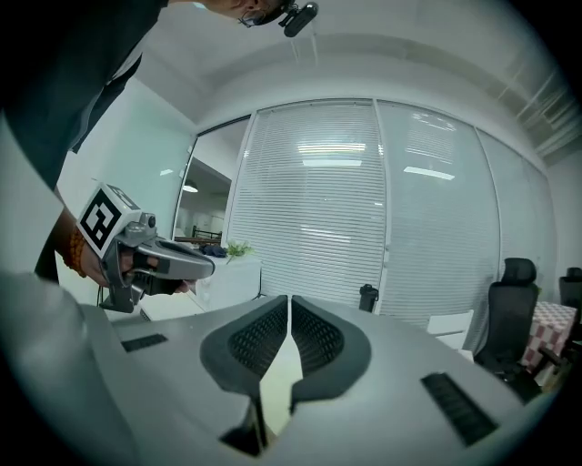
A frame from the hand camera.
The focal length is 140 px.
### Give me the direct distance from the surface at (372, 284) to the surface at (414, 224). Reply in plain English.
The surface at (372, 284) and the surface at (414, 224) sit about 0.437 m from each other.

### Looking at this photo, what's the depth of the surface at (414, 224)? Reply in plain English.
From the viewpoint of this photo, the surface at (414, 224) is 0.653 m away.

### How much distance separates the camera from the surface at (297, 174)? Reply in plain English.
The camera is separated from the surface at (297, 174) by 0.926 m.

